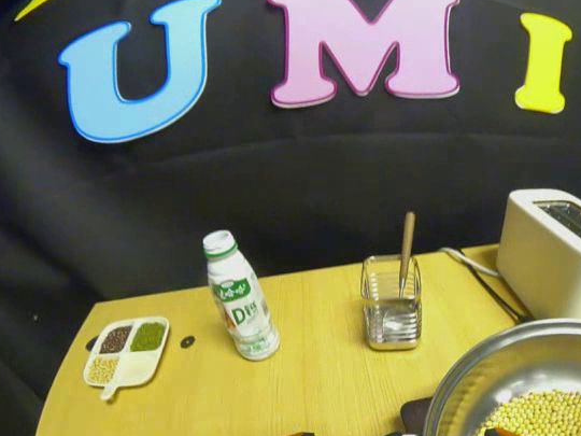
how far away is the white bottle at pixel (x=240, y=296) from the wooden worktop at pixel (x=267, y=404) Answer: 6.2 in.
how far away is the small white divided dish at pixel (x=126, y=352) from the spot at pixel (x=305, y=55) Answer: 25.9 in.
how far away is the spot at pixel (x=457, y=129) from the spot at pixel (x=335, y=254) Answer: 16.2 in.
how far away is the shiny steel pot at pixel (x=575, y=425) from the spot at pixel (x=538, y=397) Answer: 2.1 in.
how far away is the spot at pixel (x=161, y=153) from the spot at pixel (x=530, y=178) Answer: 32.6 in.
Is the white bottle at pixel (x=240, y=296) nearer to the camera than the shiny steel pot at pixel (x=575, y=425), or the other way round? Answer: The shiny steel pot.
So which is further, the small white divided dish at pixel (x=126, y=352) or the wooden worktop at pixel (x=267, y=404)? Answer: The small white divided dish.
